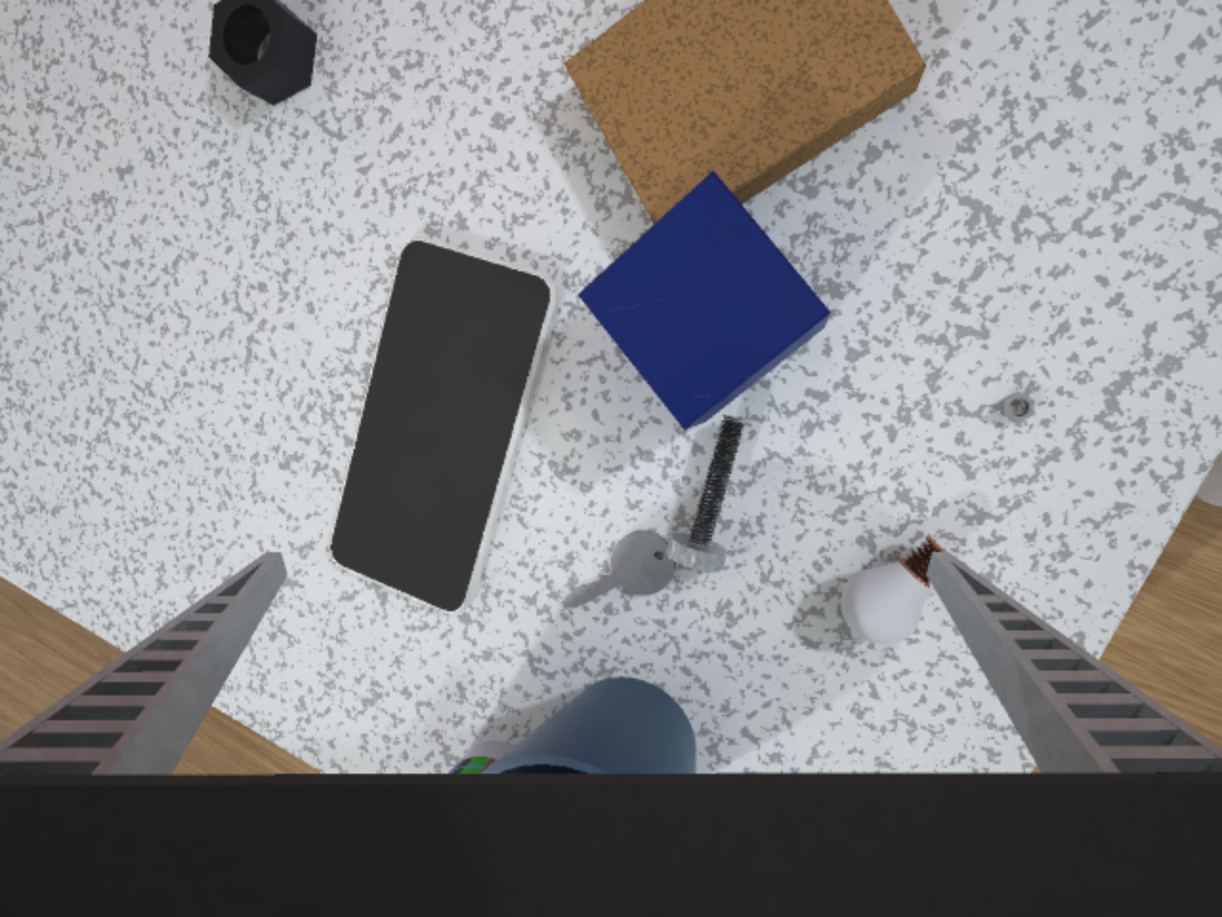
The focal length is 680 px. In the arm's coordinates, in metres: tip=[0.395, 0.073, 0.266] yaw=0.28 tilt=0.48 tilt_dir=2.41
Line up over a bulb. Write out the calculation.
Bulb: at (888, 597)
Where the gripper would land: (720, 459)
Offset right in the image ≈ 0.062 m
Offset up in the image ≈ -0.047 m
Image right, in the arm's axes = (cos(yaw), sin(yaw)) = (cos(0.28), sin(0.28)) = (0.961, 0.276)
Image up, in the arm's axes = (-sin(yaw), cos(yaw)) = (-0.276, 0.961)
Move = offset right × image right + offset up × image up = 0.062 × (0.961, 0.276) + (-0.047) × (-0.276, 0.961) = (0.073, -0.028) m
Goal = tip + move = (0.395, 0.073) + (0.073, -0.028) = (0.468, 0.045) m
Length of the move = √(0.073² + (-0.028)²) = 0.078 m
Lined up already (within 0.02 m)? 0.078 ≥ 0.02, so no
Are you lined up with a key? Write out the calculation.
Key: at (631, 570)
Where the gripper would land: (720, 459)
Offset right in the image ≈ -0.038 m
Offset up in the image ≈ -0.050 m
Image right, in the arm's axes = (cos(yaw), sin(yaw)) = (cos(0.28), sin(0.28)) = (0.961, 0.276)
Image up, in the arm's axes = (-sin(yaw), cos(yaw)) = (-0.276, 0.961)
Move = offset right × image right + offset up × image up = -0.038 × (0.961, 0.276) + (-0.050) × (-0.276, 0.961) = (-0.023, -0.059) m
Goal = tip + move = (0.395, 0.073) + (-0.023, -0.059) = (0.372, 0.014) m
Length of the move = √((-0.023)² + (-0.059)²) = 0.063 m
Lined up (within 0.02 m)? 0.063 ≥ 0.02, so no
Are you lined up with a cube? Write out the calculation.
Cube: at (705, 304)
Where the gripper would land: (720, 459)
Offset right in the image ≈ -0.001 m
Offset up in the image ≈ 0.055 m
Image right, in the arm's axes = (cos(yaw), sin(yaw)) = (cos(0.28), sin(0.28)) = (0.961, 0.276)
Image up, in the arm's axes = (-sin(yaw), cos(yaw)) = (-0.276, 0.961)
Move = offset right × image right + offset up × image up = -0.001 × (0.961, 0.276) + 0.055 × (-0.276, 0.961) = (-0.016, 0.053) m
Goal = tip + move = (0.395, 0.073) + (-0.016, 0.053) = (0.379, 0.126) m
Length of the move = √((-0.016)² + 0.053²) = 0.055 m
Lined up (within 0.02 m)? 0.055 ≥ 0.02, so no
